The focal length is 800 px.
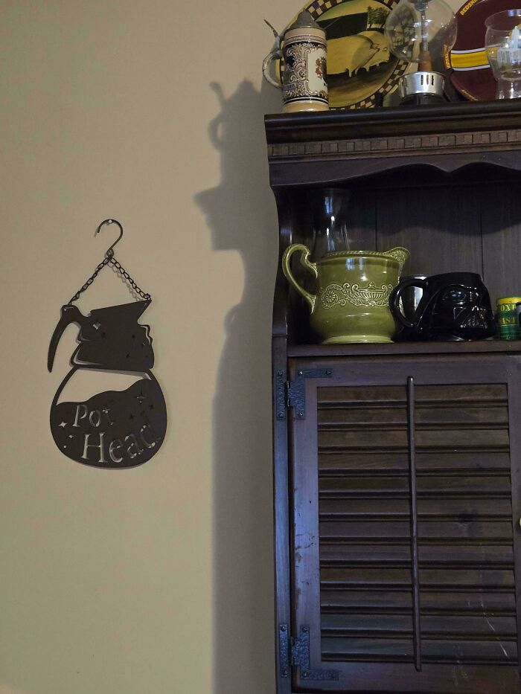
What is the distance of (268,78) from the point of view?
1.61m

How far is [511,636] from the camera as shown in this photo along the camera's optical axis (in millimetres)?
1350

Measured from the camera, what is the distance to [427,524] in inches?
54.7

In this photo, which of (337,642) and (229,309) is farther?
(229,309)

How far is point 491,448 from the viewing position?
4.56 feet

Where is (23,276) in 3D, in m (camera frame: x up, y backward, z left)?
(0.17, -1.89, 0.56)

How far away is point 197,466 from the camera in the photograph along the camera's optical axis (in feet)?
5.77

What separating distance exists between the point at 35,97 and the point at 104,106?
0.59 feet

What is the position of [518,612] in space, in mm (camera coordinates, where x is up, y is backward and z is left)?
(-446, -1349, -433)

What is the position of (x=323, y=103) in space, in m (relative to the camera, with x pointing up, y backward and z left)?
(0.46, -1.52, -0.12)

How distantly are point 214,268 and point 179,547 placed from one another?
2.04 ft

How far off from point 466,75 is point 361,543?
3.04ft

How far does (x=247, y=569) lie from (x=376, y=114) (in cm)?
96

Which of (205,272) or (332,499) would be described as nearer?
(332,499)

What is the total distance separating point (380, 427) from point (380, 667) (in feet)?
1.34

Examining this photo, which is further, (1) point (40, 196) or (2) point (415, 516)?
(1) point (40, 196)

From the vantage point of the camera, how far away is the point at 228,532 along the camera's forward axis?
173cm

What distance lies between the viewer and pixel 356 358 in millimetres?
1432

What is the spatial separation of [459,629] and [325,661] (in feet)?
0.77

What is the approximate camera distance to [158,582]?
1.75m

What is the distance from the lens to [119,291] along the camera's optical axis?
1.83m
